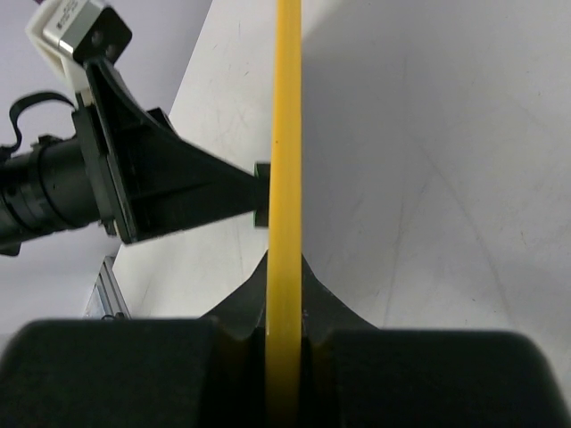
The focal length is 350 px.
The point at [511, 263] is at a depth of 19.9 centimeters.
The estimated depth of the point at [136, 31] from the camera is 68.2 centimeters.
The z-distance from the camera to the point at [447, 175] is 24.0 centimeters.
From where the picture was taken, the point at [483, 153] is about 22.5 centimeters away.
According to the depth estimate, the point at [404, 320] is 24.0 centimeters from the camera.
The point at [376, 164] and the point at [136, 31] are 63.2 centimeters apart.
